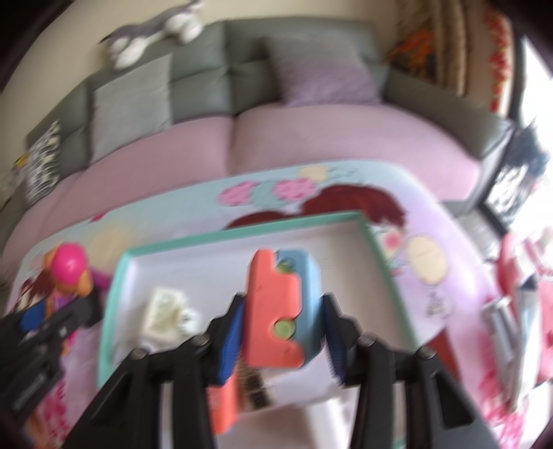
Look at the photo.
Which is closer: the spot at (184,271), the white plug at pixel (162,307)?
white plug at pixel (162,307)
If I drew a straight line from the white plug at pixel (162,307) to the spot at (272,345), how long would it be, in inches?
5.2
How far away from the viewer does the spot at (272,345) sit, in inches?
3.7
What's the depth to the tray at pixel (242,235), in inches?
8.9
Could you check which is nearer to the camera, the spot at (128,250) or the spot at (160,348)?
spot at (160,348)
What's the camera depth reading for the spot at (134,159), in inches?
19.0
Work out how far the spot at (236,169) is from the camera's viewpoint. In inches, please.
17.0
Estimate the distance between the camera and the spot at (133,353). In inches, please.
2.4
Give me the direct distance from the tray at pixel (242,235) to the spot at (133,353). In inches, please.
6.9
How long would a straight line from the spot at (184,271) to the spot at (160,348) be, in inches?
3.8
